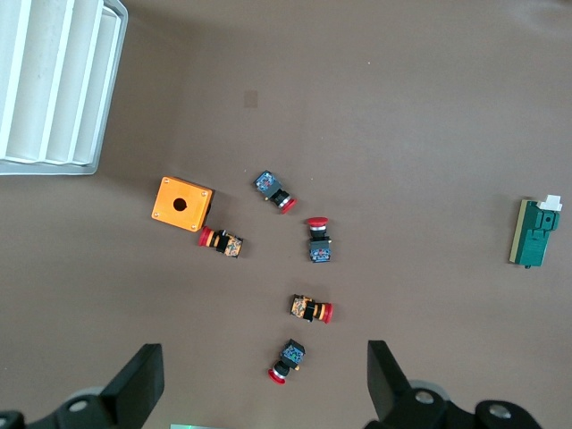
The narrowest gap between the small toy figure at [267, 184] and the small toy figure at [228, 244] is 8.2 centimetres.
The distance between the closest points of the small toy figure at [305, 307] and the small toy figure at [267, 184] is 15.6 centimetres.
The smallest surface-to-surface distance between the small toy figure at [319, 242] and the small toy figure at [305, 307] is 7.0 centimetres.
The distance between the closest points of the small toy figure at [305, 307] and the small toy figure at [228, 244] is 13.0 centimetres.
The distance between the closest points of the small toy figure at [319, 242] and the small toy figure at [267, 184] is 3.9 centimetres.
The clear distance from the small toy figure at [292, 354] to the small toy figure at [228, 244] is 19.2 centimetres.
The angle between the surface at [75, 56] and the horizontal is 80 degrees.
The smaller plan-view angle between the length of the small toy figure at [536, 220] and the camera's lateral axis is 84 degrees.
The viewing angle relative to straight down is 7 degrees.
